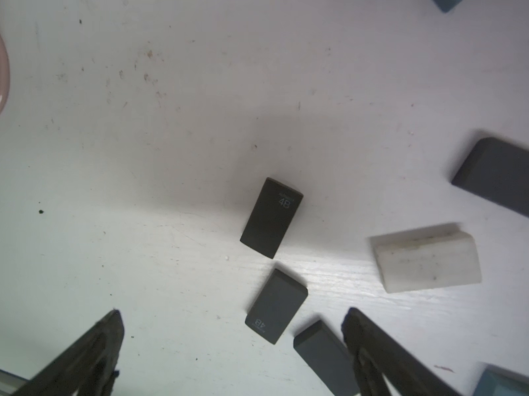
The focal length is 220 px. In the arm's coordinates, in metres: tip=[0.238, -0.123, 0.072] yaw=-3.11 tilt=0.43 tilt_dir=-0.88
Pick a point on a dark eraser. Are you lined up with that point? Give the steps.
Dark eraser: at (282, 296)
Spot straight below the gripper: (259, 259)
Offset right in the picture: about 0.016 m
Offset up in the picture: about -0.019 m
Picture right, in the arm's axes = (cos(yaw), sin(yaw)) = (cos(-3.11), sin(-3.11)) = (-1.000, -0.032)
Picture up, in the arm's axes = (-sin(yaw), cos(yaw)) = (0.032, -1.000)
Move = offset right * picture right + offset up * picture up = 0.016 * (-1.000, -0.032) + (-0.019) * (0.032, -1.000) = (-0.017, 0.018) m
Target = tip + move = (0.238, -0.123) + (-0.017, 0.018) = (0.221, -0.105) m
Length of the move = sqrt((-0.017)^2 + 0.018^2) = 0.025 m
Lined up (within 0.02 m)? 0.025 >= 0.02, so no
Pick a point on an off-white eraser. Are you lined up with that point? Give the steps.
Off-white eraser: at (430, 263)
Spot straight below the gripper: (259, 259)
Offset right in the picture: about 0.094 m
Offset up in the picture: about 0.012 m
Picture right, in the arm's axes = (cos(yaw), sin(yaw)) = (cos(-3.11), sin(-3.11)) = (-1.000, -0.032)
Picture up, in the arm's axes = (-sin(yaw), cos(yaw)) = (0.032, -1.000)
Move = offset right * picture right + offset up * picture up = 0.094 * (-1.000, -0.032) + 0.012 * (0.032, -1.000) = (-0.094, -0.015) m
Target = tip + move = (0.238, -0.123) + (-0.094, -0.015) = (0.144, -0.138) m
Length of the move = sqrt((-0.094)^2 + (-0.015)^2) = 0.095 m
Lined up (within 0.02 m)? 0.095 >= 0.02, so no
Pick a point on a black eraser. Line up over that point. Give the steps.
Black eraser: at (318, 345)
Spot straight below the gripper: (259, 259)
Offset right in the picture: about 0.039 m
Offset up in the picture: about -0.048 m
Picture right, in the arm's axes = (cos(yaw), sin(yaw)) = (cos(-3.11), sin(-3.11)) = (-1.000, -0.032)
Picture up, in the arm's axes = (-sin(yaw), cos(yaw)) = (0.032, -1.000)
Move = offset right * picture right + offset up * picture up = 0.039 * (-1.000, -0.032) + (-0.048) * (0.032, -1.000) = (-0.041, 0.047) m
Target = tip + move = (0.238, -0.123) + (-0.041, 0.047) = (0.197, -0.076) m
Length of the move = sqrt((-0.041)^2 + 0.047^2) = 0.062 m
Lined up before the move (within 0.02 m)? 0.062 >= 0.02, so no
